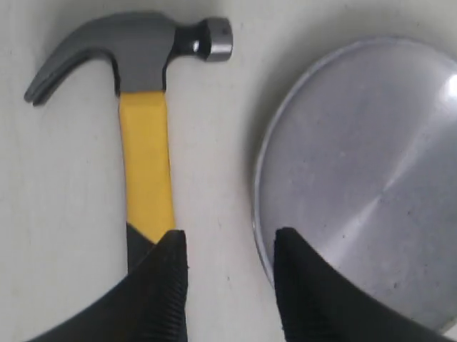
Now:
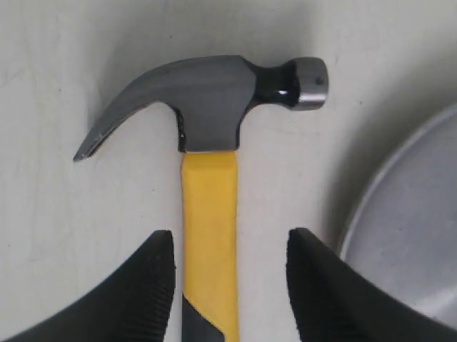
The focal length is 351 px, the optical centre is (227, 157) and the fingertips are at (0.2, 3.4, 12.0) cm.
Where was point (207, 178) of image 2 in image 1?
[141, 113]
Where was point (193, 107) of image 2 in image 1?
[125, 52]
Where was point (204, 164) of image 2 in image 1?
[138, 102]
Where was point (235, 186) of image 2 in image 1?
[165, 121]
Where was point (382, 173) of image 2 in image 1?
[281, 108]
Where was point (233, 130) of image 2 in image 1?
[160, 74]
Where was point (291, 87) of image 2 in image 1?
[204, 40]
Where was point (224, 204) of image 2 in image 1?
[157, 135]
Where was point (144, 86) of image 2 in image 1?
[83, 35]
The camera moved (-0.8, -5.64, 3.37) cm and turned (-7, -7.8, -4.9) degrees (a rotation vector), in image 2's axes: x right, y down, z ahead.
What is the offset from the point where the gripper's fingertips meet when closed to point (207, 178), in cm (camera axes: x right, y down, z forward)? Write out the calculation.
In image 1: (141, 113)
Lens distortion: small
Corrected for the turn = (141, 113) rotated by (7, 7.8, 4.9) degrees = (195, 65)
Disparity in y = 65 - 178 = -113 px
Pixels from centre = 65 - 157 = -92 px
Depth = (focal length · move down - pixels from centre · move ahead) / disparity = (351 · (-5.64) - (-92) · 3.37) / (-113) = (-1979.64 - (-310.04)) / (-113) = -1669.6 / (-113) = 14.8 cm
Right of the camera = (x - centre x) · depth / focal length = (207 - 227) · 14.8 / 351 = -0.8 cm
Down from the camera = (y - centre y) · depth / focal length = (178 - 157) · 14.8 / 351 = 0.9 cm
Offset = (right, down, depth) - fingertips = (-0.8, 0.9, 14.8) - (0.2, 3.4, 12.0) = (-1.0, -2.5, 2.8) cm
Between the fingers? no
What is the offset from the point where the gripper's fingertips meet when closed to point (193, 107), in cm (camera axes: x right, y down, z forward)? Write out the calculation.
In image 1: (125, 52)
Lens distortion: small
Corrected for the turn = (125, 52) rotated by (7, 7.8, 4.9) degrees = (183, 0)
Disparity in y = 0 - 107 = -107 px
Pixels from centre = 0 - 157 = -157 px
Depth = (focal length · move down - pixels from centre · move ahead) / disparity = (351 · (-5.64) - (-157) · 3.37) / (-107) = (-1979.64 - (-529.09)) / (-107) = -1450.55 / (-107) = 13.6 cm
Right of the camera = (x - centre x) · depth / focal length = (193 - 227) · 13.6 / 351 = -1.3 cm
Down from the camera = (y - centre y) · depth / focal length = (107 - 157) · 13.6 / 351 = -1.9 cm
Offset = (right, down, depth) - fingertips = (-1.3, -1.9, 13.6) - (0.2, 3.4, 12.0) = (-1.5, -5.3, 1.6) cm
Between the fingers? no
